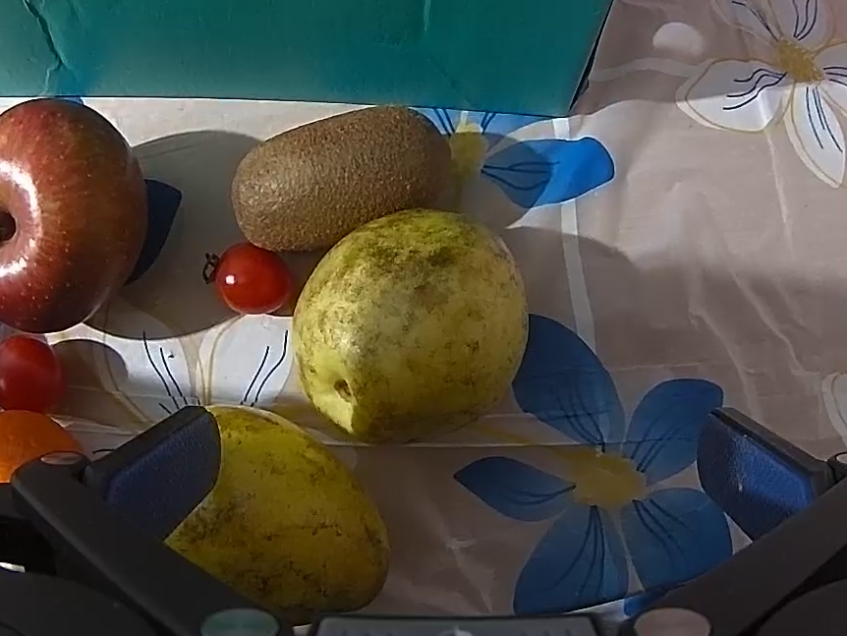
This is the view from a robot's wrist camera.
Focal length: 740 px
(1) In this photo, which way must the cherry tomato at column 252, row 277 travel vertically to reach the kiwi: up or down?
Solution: up
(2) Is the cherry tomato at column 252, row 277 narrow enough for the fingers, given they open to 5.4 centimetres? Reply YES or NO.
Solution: YES.
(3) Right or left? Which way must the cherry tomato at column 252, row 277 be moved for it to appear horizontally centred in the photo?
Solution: right
